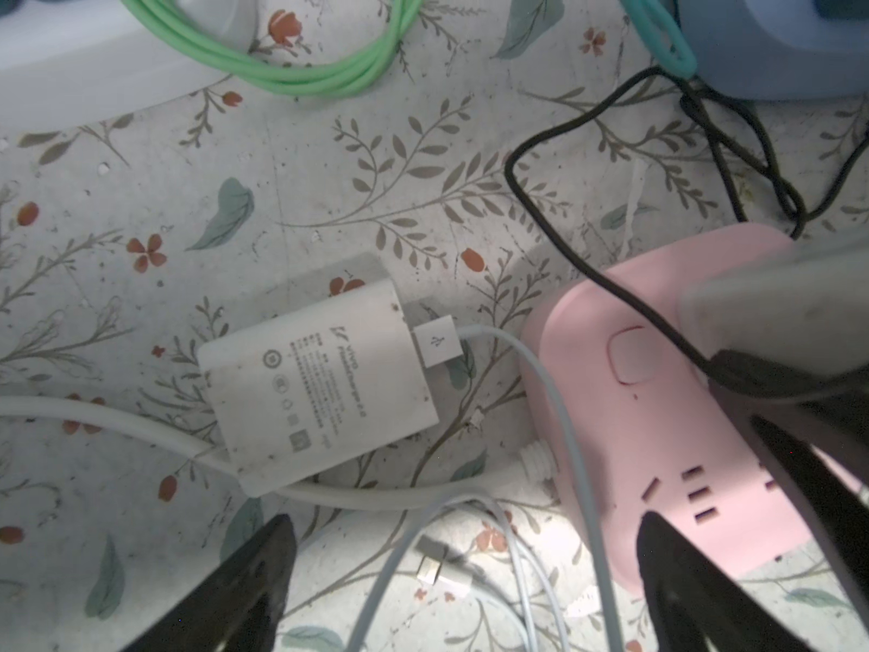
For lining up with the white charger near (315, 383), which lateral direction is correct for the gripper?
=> left
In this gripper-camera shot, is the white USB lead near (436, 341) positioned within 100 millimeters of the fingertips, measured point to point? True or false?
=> True
